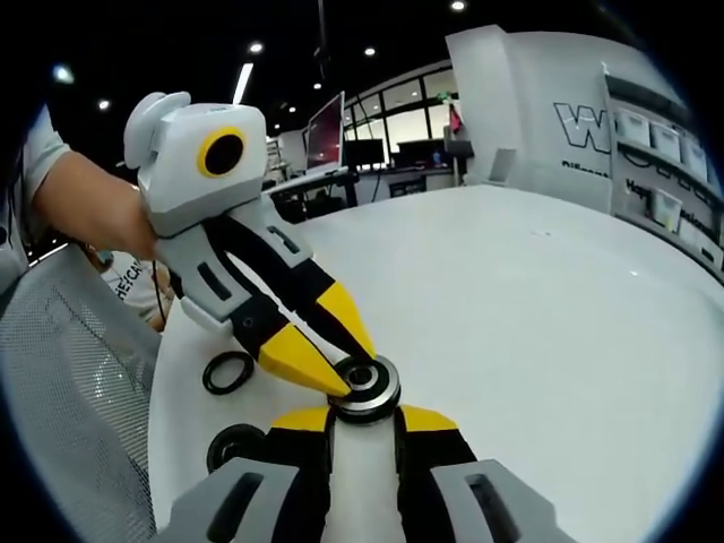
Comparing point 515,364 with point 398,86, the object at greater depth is point 398,86.
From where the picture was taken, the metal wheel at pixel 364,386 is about 120 millimeters away.
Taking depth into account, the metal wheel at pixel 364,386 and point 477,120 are 2638 millimeters apart.
